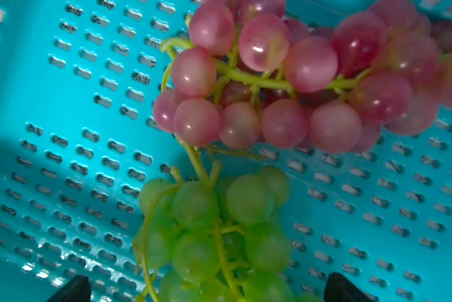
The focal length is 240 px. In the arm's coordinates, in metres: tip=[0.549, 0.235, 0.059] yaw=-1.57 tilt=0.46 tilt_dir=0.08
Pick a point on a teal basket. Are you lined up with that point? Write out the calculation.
Teal basket: pixel (11, 145)
Going straight down, the gripper lands at: (208, 249)
Offset right in the image ≈ -0.110 m
Offset up in the image ≈ 0.052 m
Image right, in the arm's axes = (cos(yaw), sin(yaw)) = (cos(-1.57), sin(-1.57)) = (0.001, -1.000)
Image up, in the arm's axes = (-sin(yaw), cos(yaw)) = (1.000, 0.001)
Move = offset right * image right + offset up * image up = -0.110 * (0.001, -1.000) + 0.052 * (1.000, 0.001) = (0.052, 0.110) m
New position = tip + move = (0.549, 0.235) + (0.052, 0.110) = (0.601, 0.345) m
Distance to move = sqrt(0.052^2 + 0.110^2) = 0.122 m
Lined up (within 0.02 m)? 0.122 >= 0.02, so no
